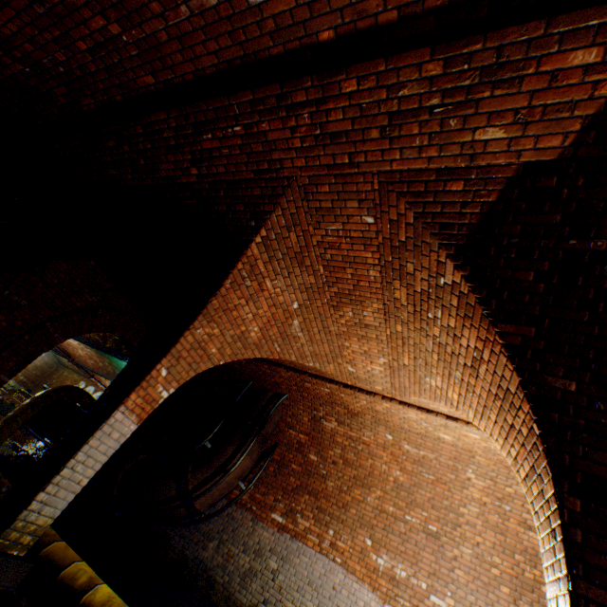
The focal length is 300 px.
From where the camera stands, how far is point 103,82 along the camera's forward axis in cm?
355

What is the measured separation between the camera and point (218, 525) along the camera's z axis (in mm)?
7152

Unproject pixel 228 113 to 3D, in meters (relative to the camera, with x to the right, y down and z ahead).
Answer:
(-0.77, -1.93, 3.08)

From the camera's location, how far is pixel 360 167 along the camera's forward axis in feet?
9.29

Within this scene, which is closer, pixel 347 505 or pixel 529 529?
pixel 529 529

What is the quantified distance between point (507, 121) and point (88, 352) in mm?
22546

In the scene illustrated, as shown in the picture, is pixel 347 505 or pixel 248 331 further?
pixel 347 505

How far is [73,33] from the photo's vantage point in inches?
120

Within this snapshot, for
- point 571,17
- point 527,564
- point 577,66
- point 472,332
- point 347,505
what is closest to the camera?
point 571,17

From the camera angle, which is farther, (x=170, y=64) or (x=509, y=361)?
(x=170, y=64)

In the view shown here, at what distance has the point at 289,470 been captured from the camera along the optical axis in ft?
24.6

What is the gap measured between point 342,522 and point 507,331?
603 cm

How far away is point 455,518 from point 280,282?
5.71 metres

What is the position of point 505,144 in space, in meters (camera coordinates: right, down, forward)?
(1.48, -1.16, 2.22)

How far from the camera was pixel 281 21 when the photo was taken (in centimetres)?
236

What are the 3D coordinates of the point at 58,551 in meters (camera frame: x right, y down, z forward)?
(-3.24, 3.28, 4.01)

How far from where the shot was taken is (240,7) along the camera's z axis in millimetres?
2363

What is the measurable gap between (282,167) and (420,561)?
7307 mm

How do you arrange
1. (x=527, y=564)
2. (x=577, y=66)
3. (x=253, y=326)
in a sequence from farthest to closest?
(x=527, y=564), (x=253, y=326), (x=577, y=66)

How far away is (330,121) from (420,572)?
24.9 ft

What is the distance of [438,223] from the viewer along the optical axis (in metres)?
2.81

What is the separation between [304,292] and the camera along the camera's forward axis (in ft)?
14.9

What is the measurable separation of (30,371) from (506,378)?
36.6 m
